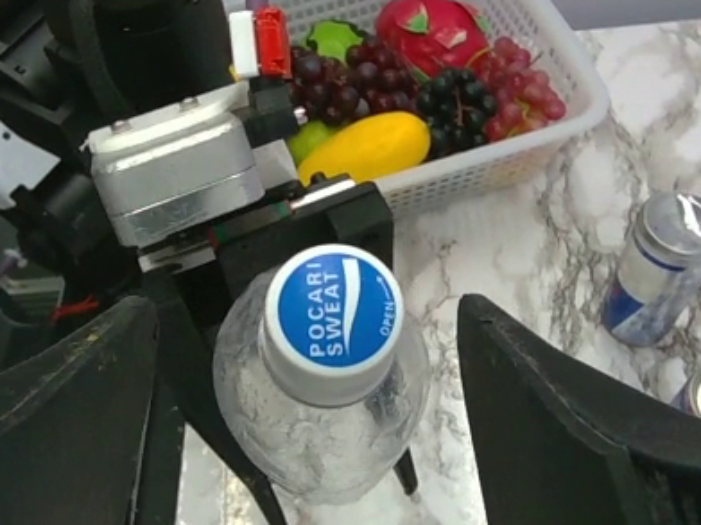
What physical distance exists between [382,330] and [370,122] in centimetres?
40.8

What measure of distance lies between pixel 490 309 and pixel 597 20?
72.3cm

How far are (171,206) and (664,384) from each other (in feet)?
1.483

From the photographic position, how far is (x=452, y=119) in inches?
22.64

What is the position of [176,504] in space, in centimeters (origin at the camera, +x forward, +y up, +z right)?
(51.8, -17.5, -12.7)

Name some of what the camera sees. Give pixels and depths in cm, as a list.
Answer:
- blue cap (332, 301): 14.1 cm

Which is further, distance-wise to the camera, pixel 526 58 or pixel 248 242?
pixel 526 58

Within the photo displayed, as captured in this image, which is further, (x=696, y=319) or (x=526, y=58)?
(x=526, y=58)

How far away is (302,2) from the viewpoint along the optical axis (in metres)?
0.653

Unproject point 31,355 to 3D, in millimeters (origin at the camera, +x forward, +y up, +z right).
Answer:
(590, -78, -269)

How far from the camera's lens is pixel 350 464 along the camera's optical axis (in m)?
0.180

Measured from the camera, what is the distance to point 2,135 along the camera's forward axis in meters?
0.467

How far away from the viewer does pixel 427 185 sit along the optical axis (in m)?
0.560

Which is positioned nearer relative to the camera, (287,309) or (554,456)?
(554,456)

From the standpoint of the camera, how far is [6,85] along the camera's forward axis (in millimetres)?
304

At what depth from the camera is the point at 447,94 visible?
0.570 metres

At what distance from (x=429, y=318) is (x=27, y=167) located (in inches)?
12.64

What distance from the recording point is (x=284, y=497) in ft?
1.673
